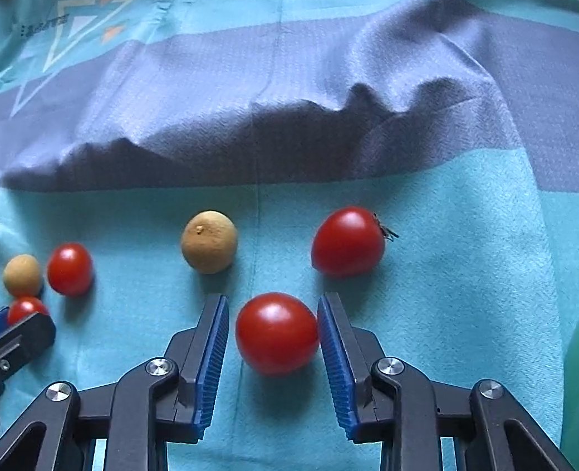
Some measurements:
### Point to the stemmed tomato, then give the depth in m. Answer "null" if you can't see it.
348,241, 0.131m

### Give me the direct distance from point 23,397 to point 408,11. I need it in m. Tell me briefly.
Estimated: 0.335m.

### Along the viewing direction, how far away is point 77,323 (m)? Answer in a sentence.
The depth is 0.156m.

